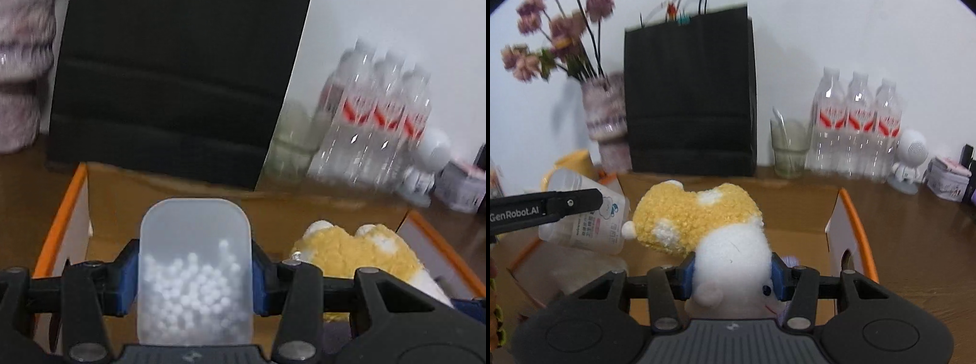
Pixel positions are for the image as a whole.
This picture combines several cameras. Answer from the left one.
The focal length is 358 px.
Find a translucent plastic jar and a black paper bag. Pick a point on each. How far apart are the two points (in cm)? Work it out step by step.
Translucent plastic jar: at (195, 270), depth: about 12.0 cm
Black paper bag: at (186, 45), depth: about 36.7 cm
Difference across the image: about 16.0 cm
Depth difference = 36.7 - 12.0 = 24.7 cm
Distance = sqrt(difference across the image^2 + depth difference^2) = sqrt(16.0^2 + 24.7^2) = 29.4 cm
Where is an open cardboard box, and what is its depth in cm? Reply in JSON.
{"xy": [118, 203], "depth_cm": 29.0}
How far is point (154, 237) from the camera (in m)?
0.127
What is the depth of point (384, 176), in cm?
57.0
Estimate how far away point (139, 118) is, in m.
0.392
